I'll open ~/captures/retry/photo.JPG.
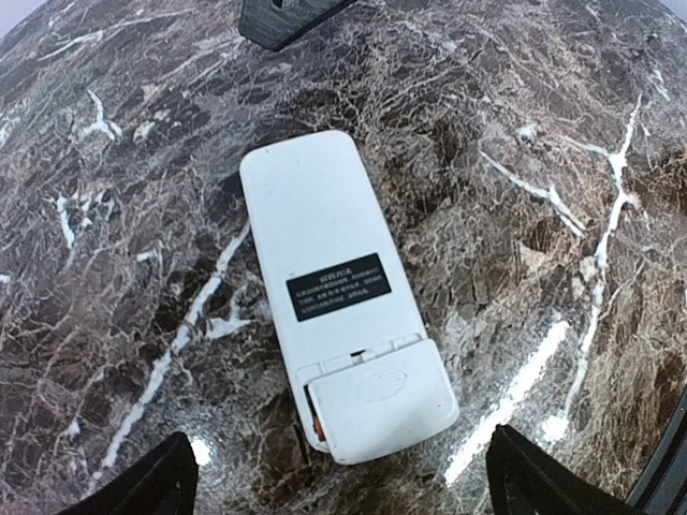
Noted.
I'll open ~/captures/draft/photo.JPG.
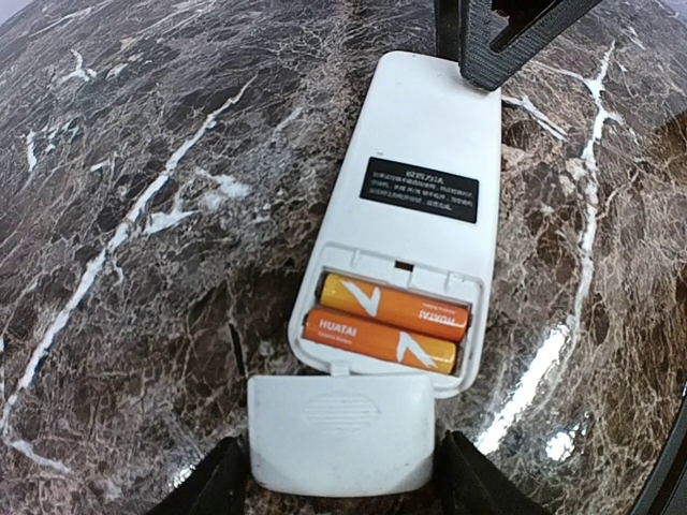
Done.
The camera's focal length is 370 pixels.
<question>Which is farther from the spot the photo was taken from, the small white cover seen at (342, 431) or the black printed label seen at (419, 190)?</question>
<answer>The black printed label.</answer>
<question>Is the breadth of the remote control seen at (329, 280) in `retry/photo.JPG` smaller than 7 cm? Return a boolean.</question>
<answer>True</answer>
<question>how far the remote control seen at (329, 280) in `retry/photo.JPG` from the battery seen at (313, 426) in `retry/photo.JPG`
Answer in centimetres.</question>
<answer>5.4 cm.</answer>
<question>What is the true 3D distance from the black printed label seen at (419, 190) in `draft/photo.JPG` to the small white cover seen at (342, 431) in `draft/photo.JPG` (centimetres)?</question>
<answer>7.5 cm.</answer>
